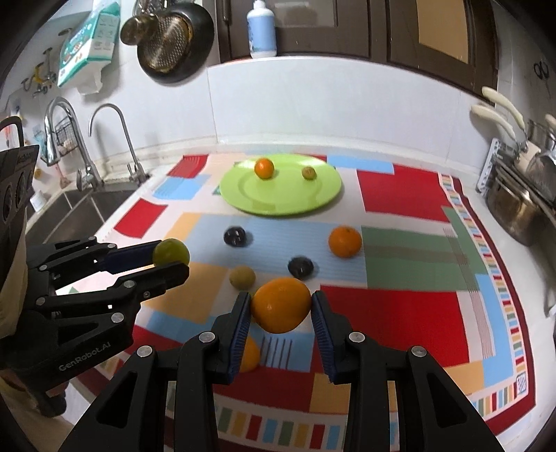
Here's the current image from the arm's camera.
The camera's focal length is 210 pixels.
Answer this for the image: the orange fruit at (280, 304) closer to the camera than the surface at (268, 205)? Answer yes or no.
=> Yes
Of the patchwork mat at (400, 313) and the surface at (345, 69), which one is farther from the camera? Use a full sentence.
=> From the camera's viewpoint, the farther of the surface at (345, 69) and the patchwork mat at (400, 313) is the surface at (345, 69).
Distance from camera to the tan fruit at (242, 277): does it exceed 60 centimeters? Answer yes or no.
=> No
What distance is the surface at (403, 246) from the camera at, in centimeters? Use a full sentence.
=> From the lens, the surface at (403, 246) is about 26.8 centimeters away.
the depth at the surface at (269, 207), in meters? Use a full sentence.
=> The estimated depth of the surface at (269, 207) from the camera is 0.326 meters.
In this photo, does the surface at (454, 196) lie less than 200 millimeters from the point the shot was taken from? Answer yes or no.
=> No
